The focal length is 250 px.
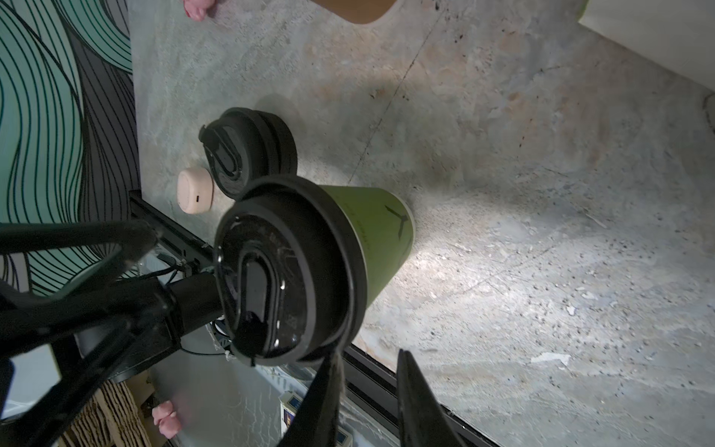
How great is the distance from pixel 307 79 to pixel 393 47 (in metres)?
0.086

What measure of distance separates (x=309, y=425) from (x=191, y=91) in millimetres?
396

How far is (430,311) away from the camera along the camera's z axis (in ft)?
0.671

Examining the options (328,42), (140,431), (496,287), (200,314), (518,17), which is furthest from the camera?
(140,431)

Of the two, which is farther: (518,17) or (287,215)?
(518,17)

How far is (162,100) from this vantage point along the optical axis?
37.7 centimetres

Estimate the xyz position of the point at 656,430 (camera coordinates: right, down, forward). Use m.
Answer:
(0.172, 0.112, 0.139)

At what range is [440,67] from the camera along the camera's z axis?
0.169 meters

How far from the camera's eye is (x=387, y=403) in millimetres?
244

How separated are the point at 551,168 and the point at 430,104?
85 mm

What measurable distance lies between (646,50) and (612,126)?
3.2 cm

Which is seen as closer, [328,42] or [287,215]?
[287,215]

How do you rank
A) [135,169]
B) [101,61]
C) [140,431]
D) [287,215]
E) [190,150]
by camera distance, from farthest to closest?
[140,431] > [135,169] > [101,61] > [190,150] > [287,215]

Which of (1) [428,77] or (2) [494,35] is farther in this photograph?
(1) [428,77]

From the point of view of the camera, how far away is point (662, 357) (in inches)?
5.23

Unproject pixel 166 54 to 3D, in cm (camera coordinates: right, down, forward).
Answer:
(-25.9, -21.5, 35.2)

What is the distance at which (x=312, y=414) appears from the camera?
67 mm

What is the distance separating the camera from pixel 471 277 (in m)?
0.182

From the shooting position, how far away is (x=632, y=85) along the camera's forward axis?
0.399 ft

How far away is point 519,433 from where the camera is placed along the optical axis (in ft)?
0.598

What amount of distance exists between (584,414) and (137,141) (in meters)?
0.695

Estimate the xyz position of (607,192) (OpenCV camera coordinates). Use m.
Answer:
(0.138, -0.016, 0.134)

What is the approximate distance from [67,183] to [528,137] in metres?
0.647
